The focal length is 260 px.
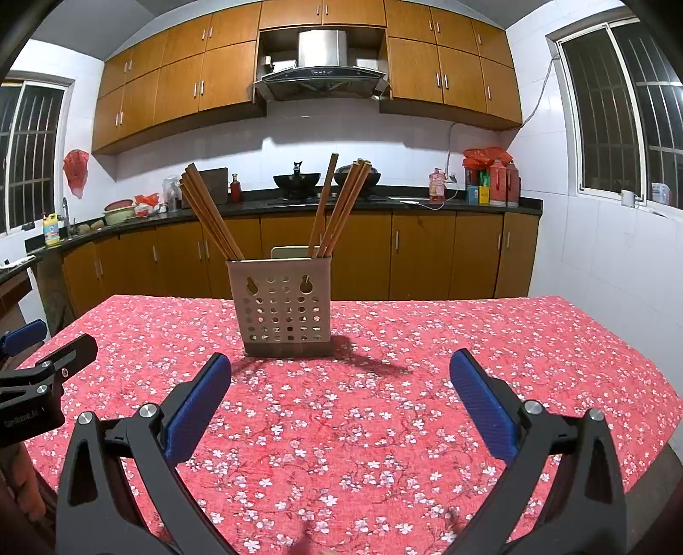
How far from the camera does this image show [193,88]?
1.29 metres

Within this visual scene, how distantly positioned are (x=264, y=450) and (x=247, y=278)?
20.2 cm

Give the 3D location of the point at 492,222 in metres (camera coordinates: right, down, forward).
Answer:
(0.996, -0.360, 1.507)

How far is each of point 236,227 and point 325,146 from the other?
3.127ft

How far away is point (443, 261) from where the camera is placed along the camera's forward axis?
62.15 inches

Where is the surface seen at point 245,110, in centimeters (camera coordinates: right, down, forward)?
(-68.6, -119.9, 152.8)

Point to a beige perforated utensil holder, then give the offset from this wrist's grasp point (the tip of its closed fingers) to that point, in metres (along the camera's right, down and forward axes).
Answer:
(282, 305), offset (-0.077, 0.000, 0.204)

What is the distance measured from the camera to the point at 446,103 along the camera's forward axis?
1434 mm

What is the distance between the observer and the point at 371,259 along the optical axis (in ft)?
5.11

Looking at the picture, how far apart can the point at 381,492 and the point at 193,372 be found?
28.4 cm

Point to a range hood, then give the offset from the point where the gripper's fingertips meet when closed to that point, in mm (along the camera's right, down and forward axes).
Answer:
(320, 73), offset (-129, -1317, 1158)

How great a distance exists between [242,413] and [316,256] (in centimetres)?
20.4

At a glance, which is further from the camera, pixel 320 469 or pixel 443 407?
pixel 443 407

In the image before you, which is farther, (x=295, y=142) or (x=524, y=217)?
(x=295, y=142)

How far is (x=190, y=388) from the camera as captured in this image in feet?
0.25

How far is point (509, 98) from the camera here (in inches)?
54.79

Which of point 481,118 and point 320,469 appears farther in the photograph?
point 481,118

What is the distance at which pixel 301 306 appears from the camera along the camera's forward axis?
337 millimetres

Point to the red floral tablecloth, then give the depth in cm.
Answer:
(384, 406), 26.8 cm

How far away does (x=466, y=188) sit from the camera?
1937mm
